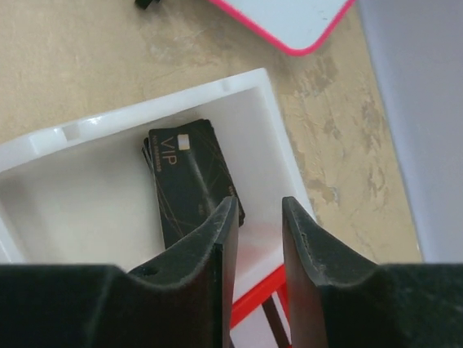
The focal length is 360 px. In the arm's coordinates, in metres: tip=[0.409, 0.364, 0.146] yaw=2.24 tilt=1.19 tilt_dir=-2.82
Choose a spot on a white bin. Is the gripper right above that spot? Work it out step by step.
White bin: pixel (262, 79)
Spot straight below the gripper: (142, 212)
Error right in the image ≈ 0.041 m
Error up in the image ≈ 0.082 m
Image right, in the arm's axes = (cos(yaw), sin(yaw)) = (cos(2.24), sin(2.24)) = (-0.620, 0.784)
Image up, in the arm's axes = (-sin(yaw), cos(yaw)) = (-0.784, -0.620)
Move = error right · image right + error up · image up = 0.041 · (-0.620, 0.784) + 0.082 · (-0.784, -0.620) = (-0.090, -0.019) m
Goal = tip + move = (0.409, 0.364) + (-0.090, -0.019) = (0.319, 0.345) m
Length of the move = √((-0.090)² + (-0.019)²) = 0.092 m
Lined up (within 0.02 m)? 0.092 ≥ 0.02, so no
